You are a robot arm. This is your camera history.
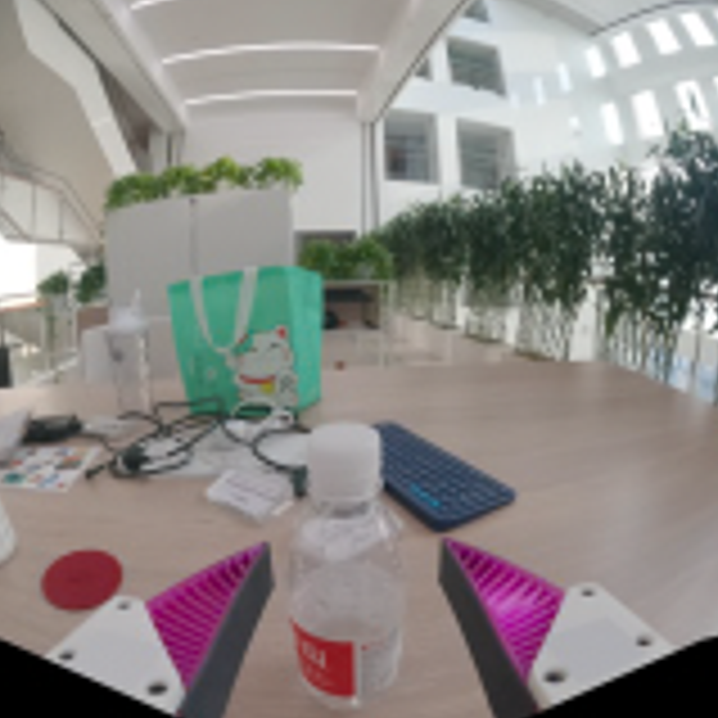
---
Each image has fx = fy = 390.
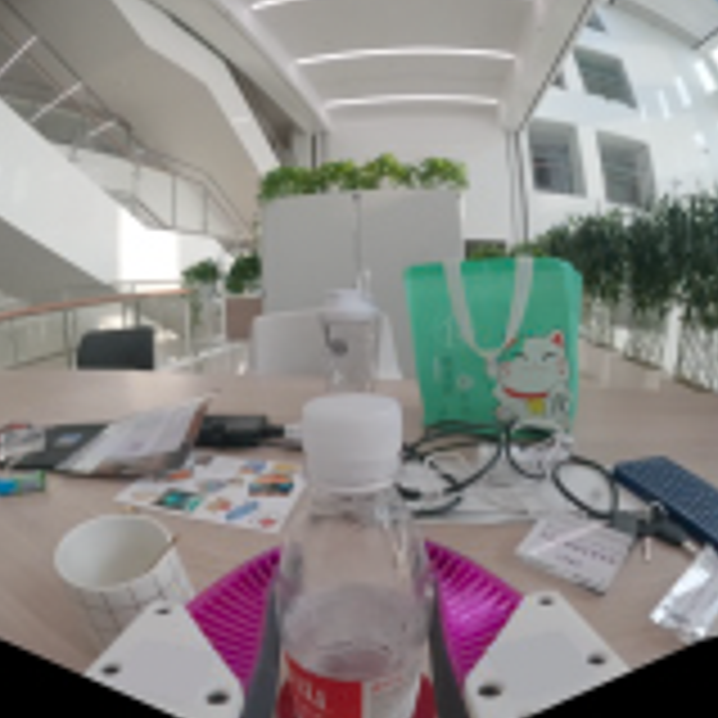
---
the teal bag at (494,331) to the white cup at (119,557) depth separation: 299 mm
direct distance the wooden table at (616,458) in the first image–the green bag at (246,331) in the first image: 622 mm
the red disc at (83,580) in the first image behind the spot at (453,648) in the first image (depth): 32 mm
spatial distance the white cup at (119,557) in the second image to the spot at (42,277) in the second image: 4186 mm
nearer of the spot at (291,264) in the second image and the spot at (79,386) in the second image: the spot at (79,386) in the second image
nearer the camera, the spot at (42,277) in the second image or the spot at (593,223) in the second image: the spot at (42,277) in the second image
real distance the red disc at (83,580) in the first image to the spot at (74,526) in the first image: 104 mm
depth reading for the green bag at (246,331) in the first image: 630 mm
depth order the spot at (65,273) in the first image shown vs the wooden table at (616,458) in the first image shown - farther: the spot at (65,273) in the first image shown
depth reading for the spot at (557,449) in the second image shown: 413 mm
